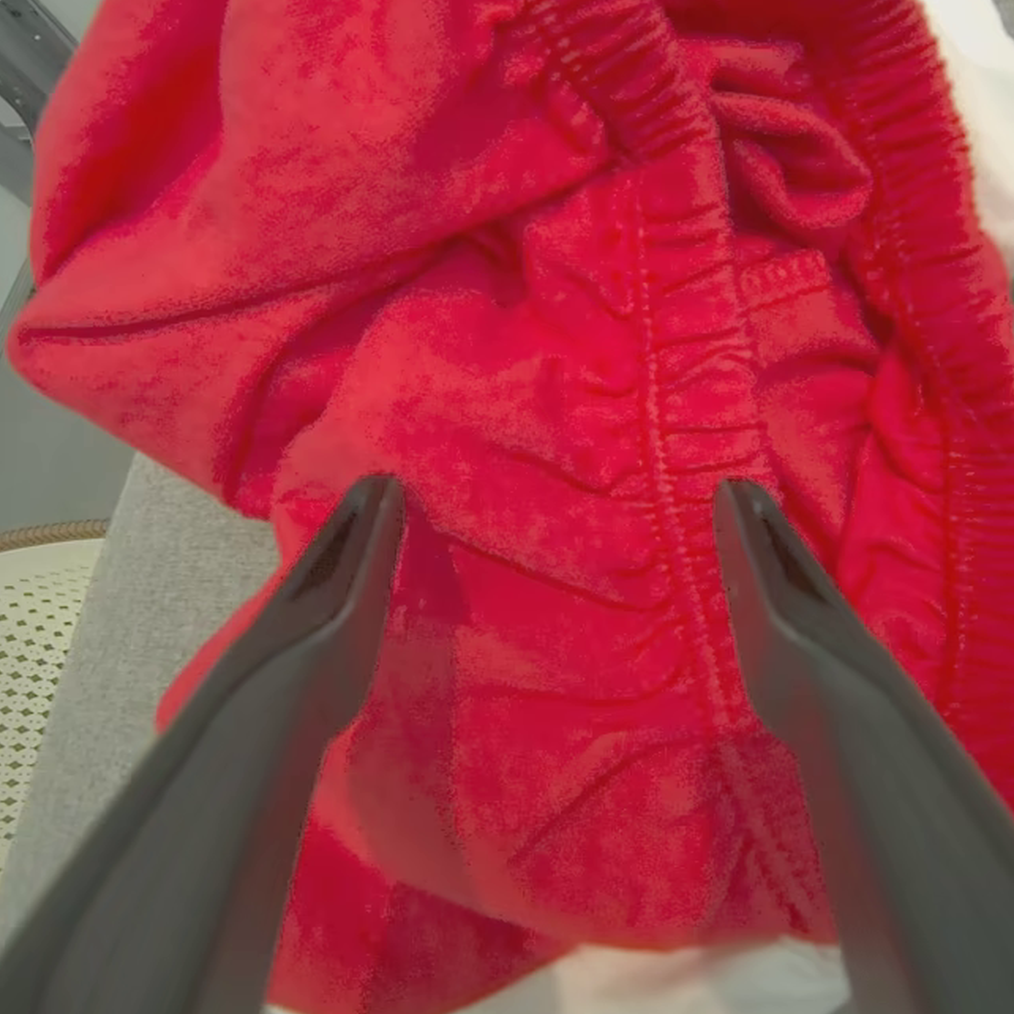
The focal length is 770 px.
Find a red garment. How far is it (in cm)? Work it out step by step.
Position in the image: (504, 234)
Opposite edges: (206, 488), (1011, 318)
Span in pixels = √((1011 − 206)² + (488 − 318)²) = 823 px
Actual span ≈ 13.5 cm
Depth = focal length × actual span / span in pixels = 770 × 13.5 / 823 = 12.6 cm
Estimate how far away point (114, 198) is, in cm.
12.8
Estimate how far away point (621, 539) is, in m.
0.111
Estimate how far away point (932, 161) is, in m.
0.119
